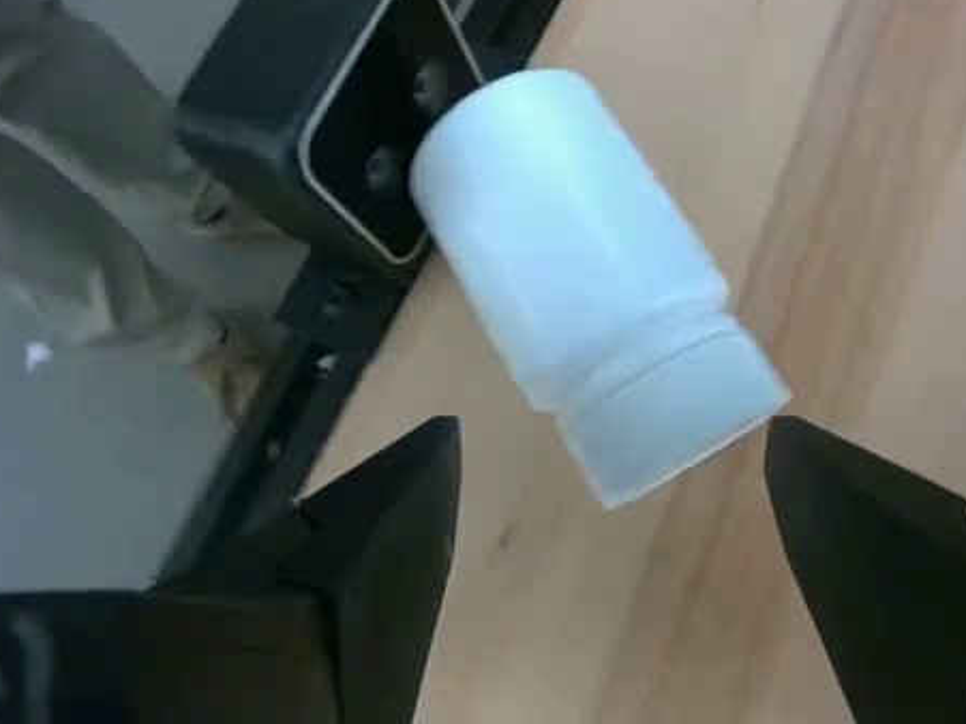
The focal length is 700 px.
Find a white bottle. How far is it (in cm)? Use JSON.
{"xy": [583, 266], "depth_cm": 11.2}
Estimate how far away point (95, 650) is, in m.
0.03
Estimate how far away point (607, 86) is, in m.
0.16
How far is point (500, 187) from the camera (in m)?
0.12
